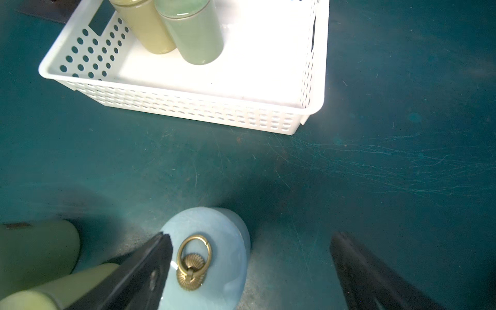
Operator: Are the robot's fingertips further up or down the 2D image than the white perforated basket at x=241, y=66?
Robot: down
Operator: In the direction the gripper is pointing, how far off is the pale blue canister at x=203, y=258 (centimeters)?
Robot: 1.8 cm
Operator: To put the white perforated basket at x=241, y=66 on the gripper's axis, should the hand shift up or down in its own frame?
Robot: up
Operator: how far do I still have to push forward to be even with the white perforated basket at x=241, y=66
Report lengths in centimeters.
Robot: 26.8 cm
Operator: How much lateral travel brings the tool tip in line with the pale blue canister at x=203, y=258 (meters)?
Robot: 0.033 m to the left
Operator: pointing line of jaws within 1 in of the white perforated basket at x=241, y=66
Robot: no
